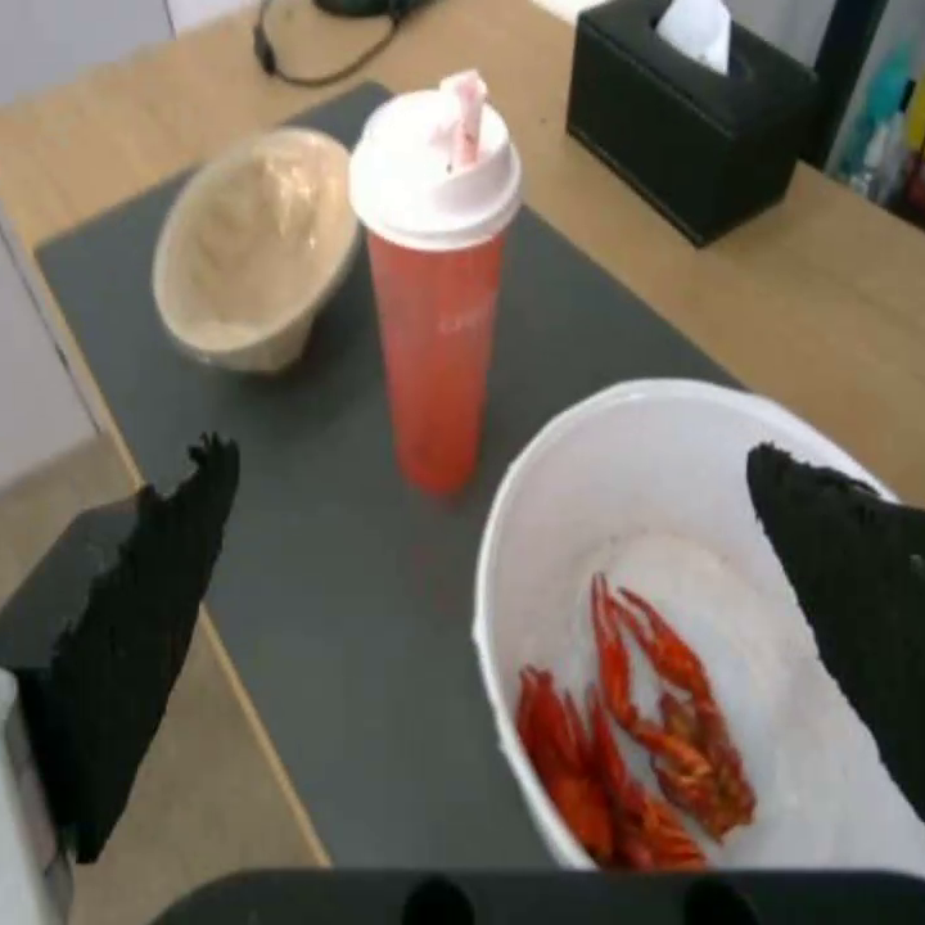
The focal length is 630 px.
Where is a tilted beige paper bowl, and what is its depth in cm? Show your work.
Location: (252, 249)
Endpoints: (193, 356), (320, 131)
Size in the image = √((320 − 193)² + (356 − 131)²) = 258 px
Physical size ≈ 21.3 cm
Depth = focal length × physical size ÷ size in the image = 630 × 21.3 ÷ 258 = 52.0 cm
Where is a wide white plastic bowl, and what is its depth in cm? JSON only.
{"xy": [651, 451], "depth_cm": 38.5}
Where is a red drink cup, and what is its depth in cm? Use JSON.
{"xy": [437, 278], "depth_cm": 31.9}
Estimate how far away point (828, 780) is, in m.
0.32
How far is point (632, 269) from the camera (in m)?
0.57
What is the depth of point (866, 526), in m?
0.09
